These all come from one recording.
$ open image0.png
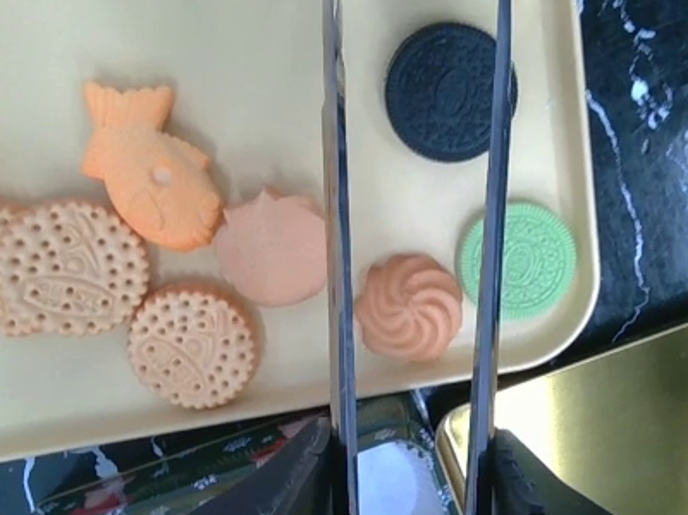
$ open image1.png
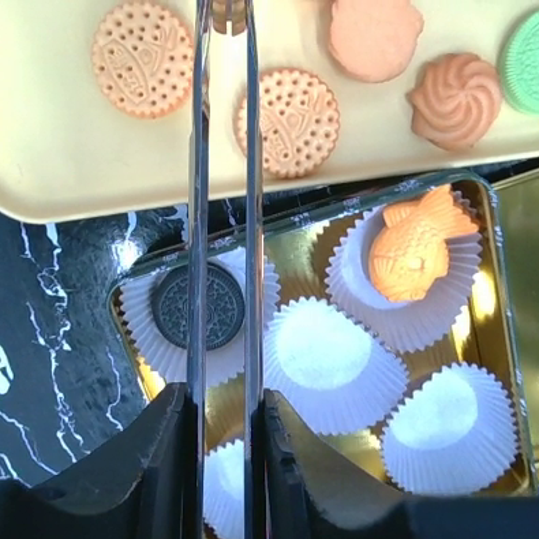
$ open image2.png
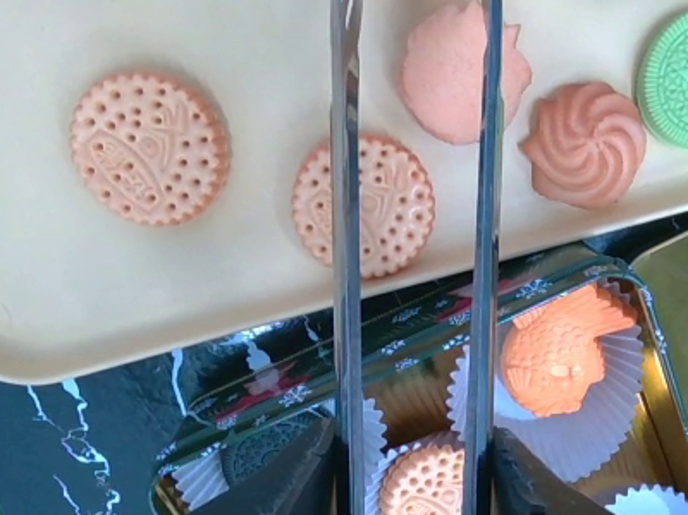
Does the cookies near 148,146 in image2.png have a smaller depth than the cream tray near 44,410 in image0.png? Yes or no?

yes

